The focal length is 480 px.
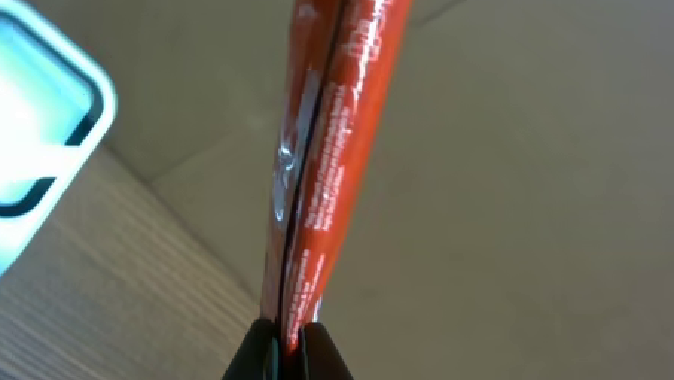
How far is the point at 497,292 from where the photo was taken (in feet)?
1.219

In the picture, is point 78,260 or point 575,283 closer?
point 78,260

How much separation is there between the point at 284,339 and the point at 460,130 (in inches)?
9.19

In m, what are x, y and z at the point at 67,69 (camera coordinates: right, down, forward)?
(-0.129, -0.058, 0.217)

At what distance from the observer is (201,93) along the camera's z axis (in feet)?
1.021

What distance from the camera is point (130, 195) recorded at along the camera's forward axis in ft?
1.071

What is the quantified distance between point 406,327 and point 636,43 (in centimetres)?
26.7

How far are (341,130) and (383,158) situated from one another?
0.790 feet

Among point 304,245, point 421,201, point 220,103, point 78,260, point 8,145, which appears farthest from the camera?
point 421,201

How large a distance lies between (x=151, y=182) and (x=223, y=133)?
0.070 metres

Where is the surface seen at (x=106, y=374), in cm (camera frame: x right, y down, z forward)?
(-13.4, 10.7, 27.2)

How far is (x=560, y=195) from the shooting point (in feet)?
1.017

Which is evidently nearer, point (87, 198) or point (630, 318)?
point (87, 198)

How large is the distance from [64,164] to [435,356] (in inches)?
13.47

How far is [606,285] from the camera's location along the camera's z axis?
1.137 ft

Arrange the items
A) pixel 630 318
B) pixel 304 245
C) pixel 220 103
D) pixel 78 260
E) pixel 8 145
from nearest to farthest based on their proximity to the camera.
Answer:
1. pixel 304 245
2. pixel 8 145
3. pixel 78 260
4. pixel 220 103
5. pixel 630 318

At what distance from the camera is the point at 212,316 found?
35.4 centimetres

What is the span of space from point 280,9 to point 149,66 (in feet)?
0.332

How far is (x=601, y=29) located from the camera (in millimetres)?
246

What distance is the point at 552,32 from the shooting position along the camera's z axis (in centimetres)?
25.1

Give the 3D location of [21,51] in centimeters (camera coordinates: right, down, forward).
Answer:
(-14.3, -6.2, 20.3)

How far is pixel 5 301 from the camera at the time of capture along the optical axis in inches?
9.36

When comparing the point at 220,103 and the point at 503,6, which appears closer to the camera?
the point at 503,6
